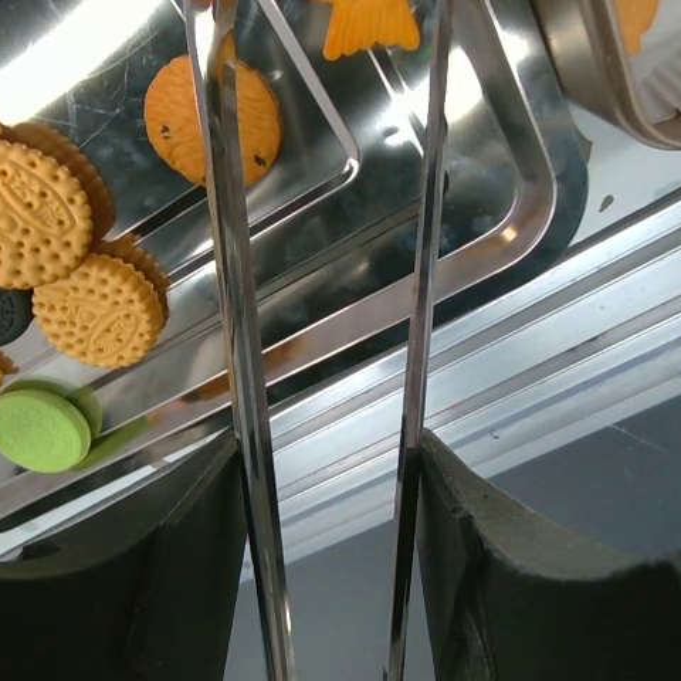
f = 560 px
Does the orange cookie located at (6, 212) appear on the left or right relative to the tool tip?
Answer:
Left, as far as I can tell.
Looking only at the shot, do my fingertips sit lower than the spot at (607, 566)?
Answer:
No.
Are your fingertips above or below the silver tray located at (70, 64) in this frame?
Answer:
In the frame, the fingertips are below the silver tray located at (70, 64).
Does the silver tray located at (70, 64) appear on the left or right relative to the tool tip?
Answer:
Left, as far as I can tell.
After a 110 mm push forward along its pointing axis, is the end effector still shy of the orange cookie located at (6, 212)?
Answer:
No.
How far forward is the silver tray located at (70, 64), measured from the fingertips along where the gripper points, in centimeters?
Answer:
10.4 cm ahead.
